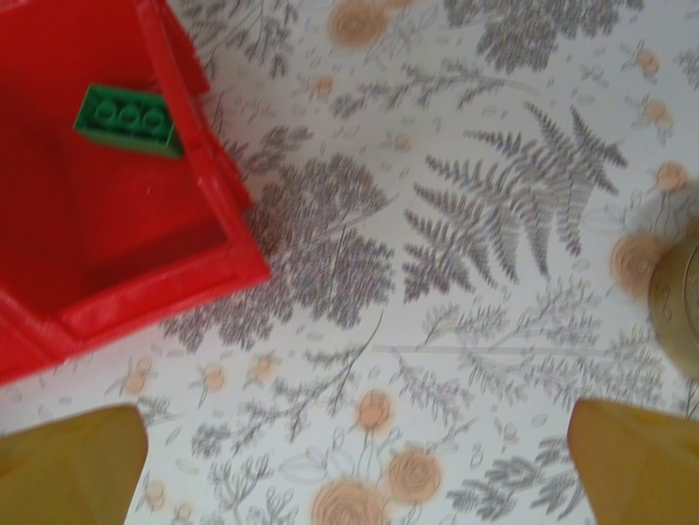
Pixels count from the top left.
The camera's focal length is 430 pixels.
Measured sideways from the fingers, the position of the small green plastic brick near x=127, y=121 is 140 mm left.
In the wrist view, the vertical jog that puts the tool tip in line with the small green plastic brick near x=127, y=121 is 39 mm up.
